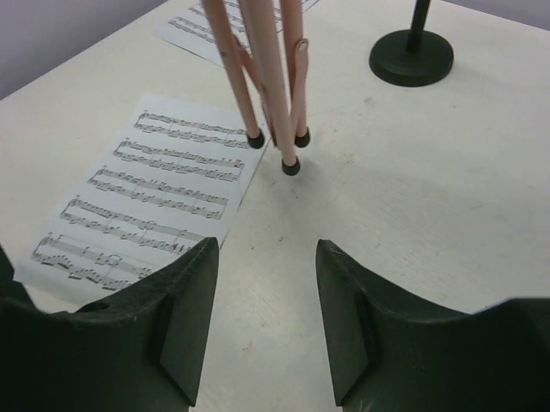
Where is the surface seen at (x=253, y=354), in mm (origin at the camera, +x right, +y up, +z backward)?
(-17, -129, -288)

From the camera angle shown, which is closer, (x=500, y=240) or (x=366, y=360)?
(x=366, y=360)

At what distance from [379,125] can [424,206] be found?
0.121 m

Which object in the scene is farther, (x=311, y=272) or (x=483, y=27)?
(x=483, y=27)

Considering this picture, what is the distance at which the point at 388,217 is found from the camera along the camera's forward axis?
0.342m

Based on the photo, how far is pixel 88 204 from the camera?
1.301 feet

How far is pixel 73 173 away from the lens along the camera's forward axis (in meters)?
0.433

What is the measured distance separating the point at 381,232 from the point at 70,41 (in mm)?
646

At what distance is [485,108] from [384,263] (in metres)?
0.243

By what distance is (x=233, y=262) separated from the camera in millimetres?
337

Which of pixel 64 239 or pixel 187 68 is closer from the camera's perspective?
pixel 64 239

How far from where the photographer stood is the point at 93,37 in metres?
0.638

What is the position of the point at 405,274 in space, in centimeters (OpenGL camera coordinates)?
(12.1, -6.4, -30.9)

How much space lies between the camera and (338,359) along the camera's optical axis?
0.340 ft

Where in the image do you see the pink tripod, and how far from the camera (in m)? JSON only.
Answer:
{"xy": [269, 77], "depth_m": 0.219}

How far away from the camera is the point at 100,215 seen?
38.5 centimetres

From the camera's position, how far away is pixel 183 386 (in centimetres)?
9.2

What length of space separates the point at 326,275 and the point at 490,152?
33.9 cm
